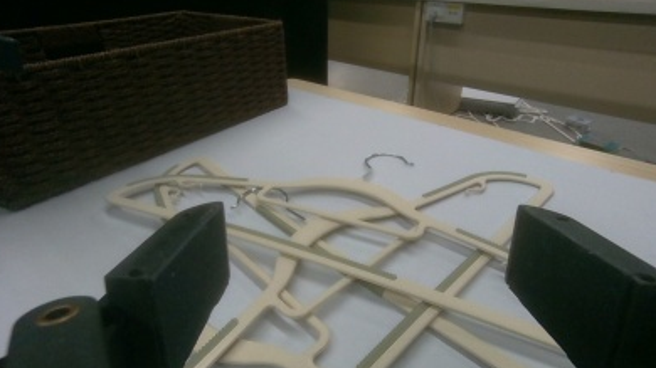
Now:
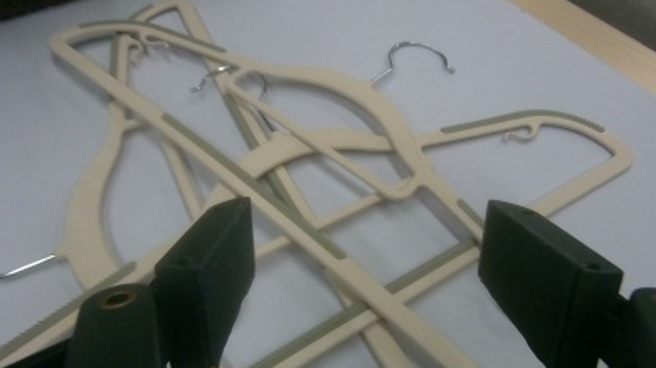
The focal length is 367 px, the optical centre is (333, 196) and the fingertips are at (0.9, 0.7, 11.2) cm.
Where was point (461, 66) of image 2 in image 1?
[417, 160]
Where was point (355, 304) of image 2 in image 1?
[415, 308]
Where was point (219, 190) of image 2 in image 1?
[281, 262]
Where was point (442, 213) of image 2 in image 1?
[447, 243]
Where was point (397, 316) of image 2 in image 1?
[454, 304]
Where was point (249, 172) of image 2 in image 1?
[301, 243]
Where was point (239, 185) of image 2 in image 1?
[297, 252]
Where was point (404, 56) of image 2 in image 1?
[376, 162]
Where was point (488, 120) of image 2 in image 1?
[451, 184]
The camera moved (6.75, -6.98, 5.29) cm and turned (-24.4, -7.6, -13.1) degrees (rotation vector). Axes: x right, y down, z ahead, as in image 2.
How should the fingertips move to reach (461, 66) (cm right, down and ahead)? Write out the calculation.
In image 1: (417, 160)
Lens distortion: small
Corrected for the turn = (417, 160) rotated by (24.4, 7.6, 13.1) degrees = (514, 11)
Shift in y = 11 - 66 = -55 px
Pixels from centre = 11 - 196 = -185 px
Depth = (focal length · move down - pixels from centre · move ahead) / shift = (367 · (-6.98) - (-185) · 5.29) / (-55) = (-2561.66 - (-978.65)) / (-55) = -1583.01 / (-55) = 28.8 cm
Right of the camera ≈ 10.1 cm
Down from the camera ≈ -10.3 cm
Offset = (right, down, depth) - fingertips = (10.1, -10.3, 28.8) - (0.9, 0.7, 11.2) = (9.2, -11.0, 17.6) cm
Between the fingers? no
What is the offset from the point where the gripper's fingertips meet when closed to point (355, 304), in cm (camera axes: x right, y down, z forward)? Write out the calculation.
In image 1: (415, 308)
Lens distortion: small
Corrected for the turn = (415, 308) rotated by (24.4, 7.6, 13.1) degrees = (453, 171)
Shift in y = 171 - 304 = -133 px
Pixels from centre = 171 - 196 = -25 px
Depth = (focal length · move down - pixels from centre · move ahead) / shift = (367 · (-6.98) - (-25) · 5.29) / (-133) = (-2561.66 - (-132.25)) / (-133) = -2429.41 / (-133) = 18.3 cm
Right of the camera = (x - centre x) · depth / focal length = (355 - 333) · 18.3 / 367 = 1.1 cm
Down from the camera = (y - centre y) · depth / focal length = (304 - 196) · 18.3 / 367 = 5.4 cm
Offset = (right, down, depth) - fingertips = (1.1, 5.4, 18.3) - (0.9, 0.7, 11.2) = (0.2, 4.7, 7.1) cm
Between the fingers? no
